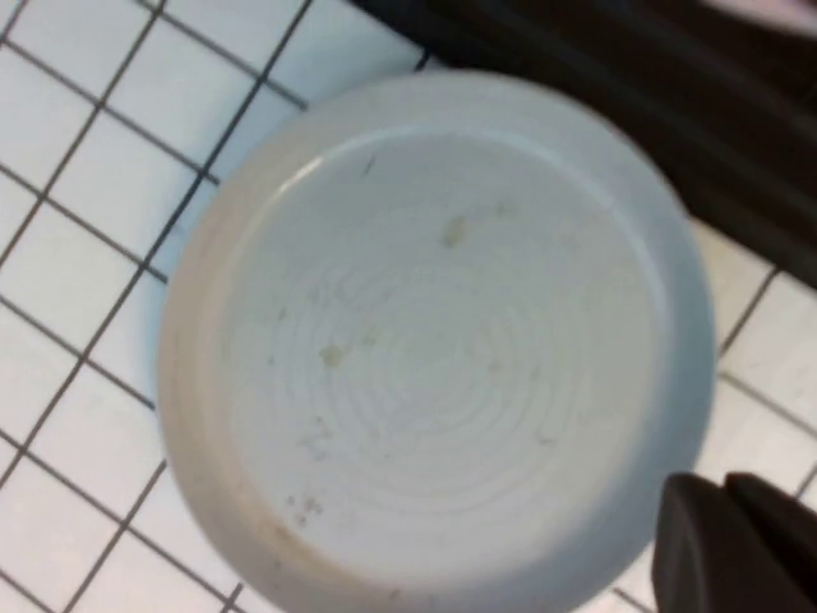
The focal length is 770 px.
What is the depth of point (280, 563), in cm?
28.7
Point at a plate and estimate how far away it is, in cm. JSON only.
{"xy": [435, 344], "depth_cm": 30.1}
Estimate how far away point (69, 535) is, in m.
0.304
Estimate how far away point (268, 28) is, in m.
0.316
